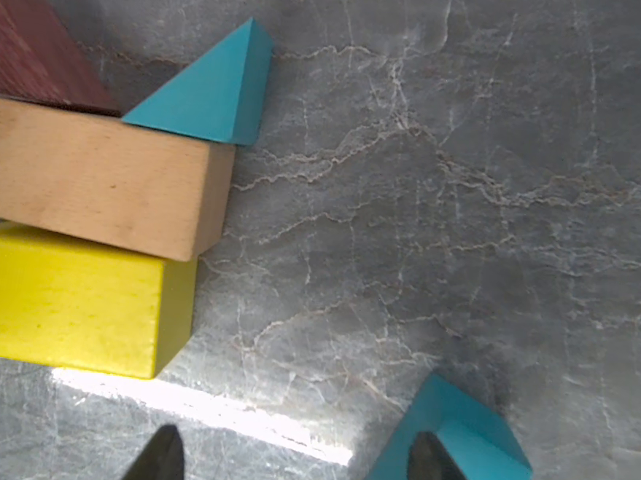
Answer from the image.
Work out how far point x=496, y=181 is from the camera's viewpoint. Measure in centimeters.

14.8

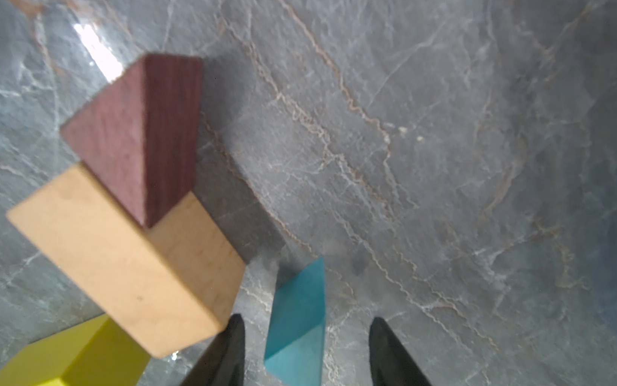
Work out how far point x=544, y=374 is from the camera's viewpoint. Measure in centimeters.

13.7

